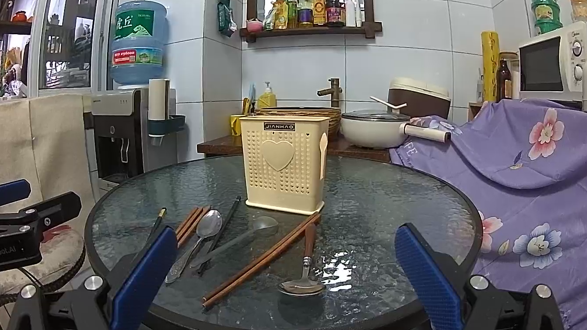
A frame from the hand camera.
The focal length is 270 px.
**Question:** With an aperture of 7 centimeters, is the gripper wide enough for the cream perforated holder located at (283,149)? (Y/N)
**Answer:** N

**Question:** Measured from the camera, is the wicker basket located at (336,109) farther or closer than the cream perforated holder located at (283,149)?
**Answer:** Farther

